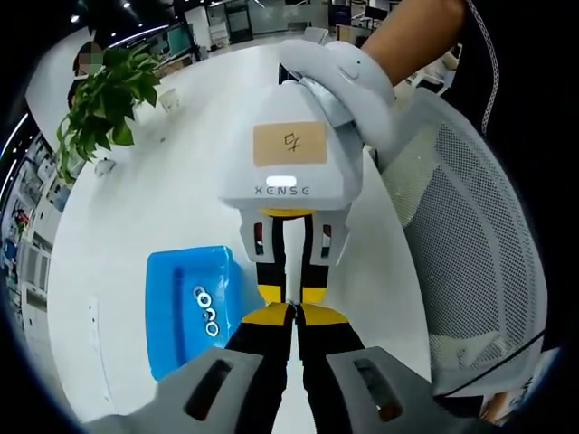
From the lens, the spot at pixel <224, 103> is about 46 cm away.
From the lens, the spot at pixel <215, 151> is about 35 cm away.
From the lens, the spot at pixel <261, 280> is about 16 cm away.
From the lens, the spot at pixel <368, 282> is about 21 cm away.
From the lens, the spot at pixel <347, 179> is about 7 cm away.
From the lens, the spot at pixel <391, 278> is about 21 cm away.
